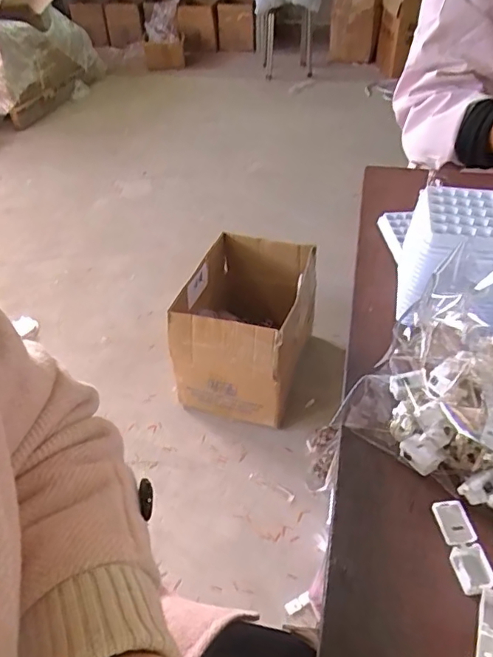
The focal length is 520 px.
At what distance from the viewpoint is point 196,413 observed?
1331 mm

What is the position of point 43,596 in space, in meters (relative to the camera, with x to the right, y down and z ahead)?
(-0.099, 0.131, 0.252)

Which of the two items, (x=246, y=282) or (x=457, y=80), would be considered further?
(x=246, y=282)

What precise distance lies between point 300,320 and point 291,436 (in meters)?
0.296

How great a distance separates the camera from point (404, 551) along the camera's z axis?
33.4 centimetres

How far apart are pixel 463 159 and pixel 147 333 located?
1099 mm

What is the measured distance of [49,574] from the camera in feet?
0.849

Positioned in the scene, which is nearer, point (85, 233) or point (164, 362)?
point (164, 362)

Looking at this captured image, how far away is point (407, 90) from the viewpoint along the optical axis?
2.764ft

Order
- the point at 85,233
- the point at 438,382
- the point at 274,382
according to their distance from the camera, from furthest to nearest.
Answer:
the point at 85,233
the point at 274,382
the point at 438,382

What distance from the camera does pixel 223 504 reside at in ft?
3.799

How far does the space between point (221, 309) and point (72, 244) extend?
80.1cm

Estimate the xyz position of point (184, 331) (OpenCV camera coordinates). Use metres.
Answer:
(-0.142, 0.008, 1.187)

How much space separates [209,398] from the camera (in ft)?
4.193

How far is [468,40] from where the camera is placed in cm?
77.2

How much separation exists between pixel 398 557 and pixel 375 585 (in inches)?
0.94

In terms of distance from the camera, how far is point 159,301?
1.645 m

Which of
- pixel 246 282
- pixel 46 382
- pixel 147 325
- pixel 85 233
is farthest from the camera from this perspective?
pixel 85 233

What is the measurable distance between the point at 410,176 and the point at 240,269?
742mm

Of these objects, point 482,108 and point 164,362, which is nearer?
point 482,108

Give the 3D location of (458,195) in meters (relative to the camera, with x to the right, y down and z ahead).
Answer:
(0.194, -0.121, 0.471)

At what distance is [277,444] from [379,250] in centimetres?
78.8

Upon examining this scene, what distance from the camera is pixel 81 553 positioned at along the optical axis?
268 millimetres
